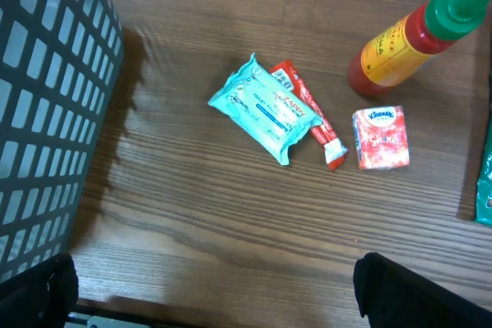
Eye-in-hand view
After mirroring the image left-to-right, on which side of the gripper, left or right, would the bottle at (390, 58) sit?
left

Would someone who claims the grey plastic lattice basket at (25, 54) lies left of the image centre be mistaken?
no

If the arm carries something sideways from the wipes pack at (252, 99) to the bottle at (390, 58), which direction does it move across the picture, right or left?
right

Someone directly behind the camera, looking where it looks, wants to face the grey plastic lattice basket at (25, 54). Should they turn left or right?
left

